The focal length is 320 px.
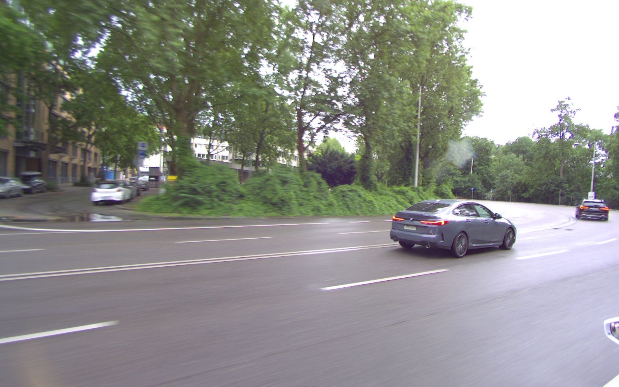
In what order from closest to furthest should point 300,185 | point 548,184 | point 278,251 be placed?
point 278,251
point 300,185
point 548,184

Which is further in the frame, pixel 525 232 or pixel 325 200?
pixel 325 200

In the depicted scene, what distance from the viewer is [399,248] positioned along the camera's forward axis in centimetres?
851

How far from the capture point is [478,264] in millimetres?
7049

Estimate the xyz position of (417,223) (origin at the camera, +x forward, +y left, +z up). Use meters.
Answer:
(7.26, -2.43, -0.61)

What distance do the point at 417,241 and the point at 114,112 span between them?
58.4m

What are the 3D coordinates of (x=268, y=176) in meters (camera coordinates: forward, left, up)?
(20.91, 2.89, 1.24)

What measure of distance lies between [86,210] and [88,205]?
244cm

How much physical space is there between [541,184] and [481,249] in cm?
7534

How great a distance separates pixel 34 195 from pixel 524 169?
90004mm

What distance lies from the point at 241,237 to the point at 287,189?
10.8m

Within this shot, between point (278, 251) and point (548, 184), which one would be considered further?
point (548, 184)

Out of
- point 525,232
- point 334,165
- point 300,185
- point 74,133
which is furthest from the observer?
point 334,165

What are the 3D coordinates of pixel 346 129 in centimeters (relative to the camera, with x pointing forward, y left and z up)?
(3130, -342, 630)

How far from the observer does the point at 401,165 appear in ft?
120

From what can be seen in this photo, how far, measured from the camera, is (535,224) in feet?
57.2

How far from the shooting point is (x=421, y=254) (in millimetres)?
7763

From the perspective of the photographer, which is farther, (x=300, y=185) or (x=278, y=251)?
(x=300, y=185)

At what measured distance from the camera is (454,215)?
8.11 m

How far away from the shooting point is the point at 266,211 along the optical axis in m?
20.1

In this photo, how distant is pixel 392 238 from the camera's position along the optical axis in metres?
7.50

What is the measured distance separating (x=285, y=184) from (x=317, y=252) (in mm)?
13326

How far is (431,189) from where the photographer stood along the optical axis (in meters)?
42.6
